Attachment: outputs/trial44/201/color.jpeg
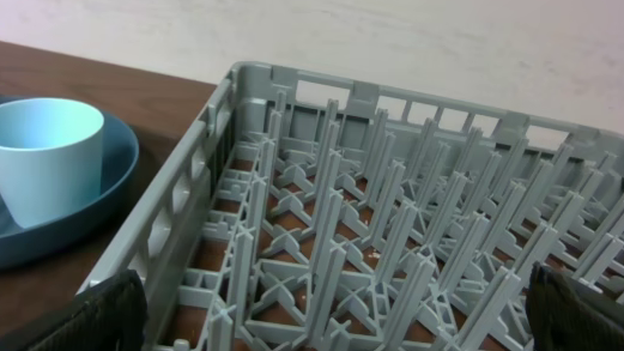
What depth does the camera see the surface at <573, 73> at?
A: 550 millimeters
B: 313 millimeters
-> A: 550 millimeters
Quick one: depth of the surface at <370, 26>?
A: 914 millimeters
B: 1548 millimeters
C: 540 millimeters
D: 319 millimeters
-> C: 540 millimeters
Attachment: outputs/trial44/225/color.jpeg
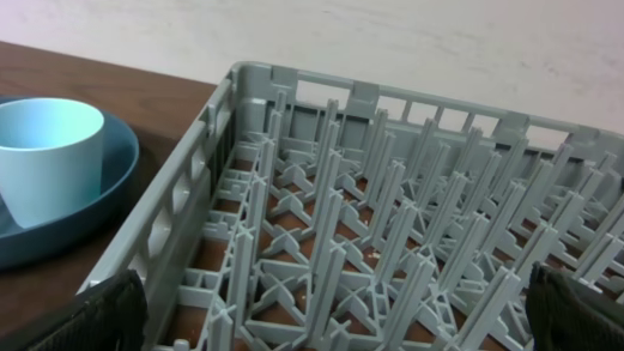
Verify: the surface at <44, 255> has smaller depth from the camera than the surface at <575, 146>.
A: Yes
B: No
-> A: Yes
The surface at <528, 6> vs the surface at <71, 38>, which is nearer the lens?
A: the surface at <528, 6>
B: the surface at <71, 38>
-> A: the surface at <528, 6>
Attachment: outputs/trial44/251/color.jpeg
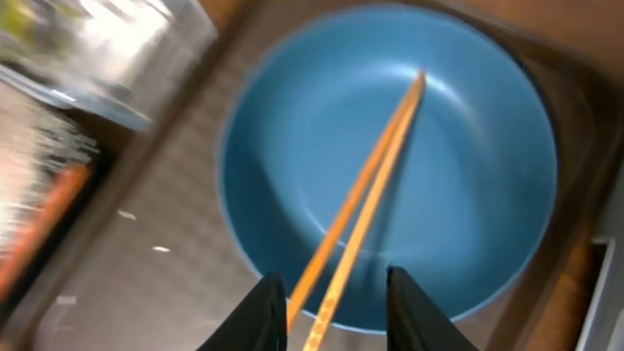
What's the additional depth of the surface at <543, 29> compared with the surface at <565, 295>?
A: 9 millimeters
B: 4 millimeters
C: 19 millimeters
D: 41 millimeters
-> D: 41 millimeters
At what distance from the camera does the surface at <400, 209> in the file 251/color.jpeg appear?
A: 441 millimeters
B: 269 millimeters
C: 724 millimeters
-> B: 269 millimeters
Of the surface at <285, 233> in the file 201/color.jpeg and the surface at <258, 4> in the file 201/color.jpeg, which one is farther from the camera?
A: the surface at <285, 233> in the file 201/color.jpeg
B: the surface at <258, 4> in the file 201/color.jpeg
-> B: the surface at <258, 4> in the file 201/color.jpeg
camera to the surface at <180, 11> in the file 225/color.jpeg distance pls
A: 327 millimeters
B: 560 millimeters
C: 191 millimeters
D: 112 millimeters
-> B: 560 millimeters
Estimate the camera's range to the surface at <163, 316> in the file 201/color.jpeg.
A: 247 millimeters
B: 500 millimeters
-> A: 247 millimeters
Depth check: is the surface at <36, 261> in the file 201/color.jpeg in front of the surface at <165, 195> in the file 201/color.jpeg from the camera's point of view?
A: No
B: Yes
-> A: No
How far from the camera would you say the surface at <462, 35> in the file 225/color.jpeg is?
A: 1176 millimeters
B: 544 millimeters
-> B: 544 millimeters
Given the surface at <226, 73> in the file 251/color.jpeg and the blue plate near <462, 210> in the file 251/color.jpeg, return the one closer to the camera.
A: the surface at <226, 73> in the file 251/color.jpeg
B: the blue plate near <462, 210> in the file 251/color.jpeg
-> B: the blue plate near <462, 210> in the file 251/color.jpeg
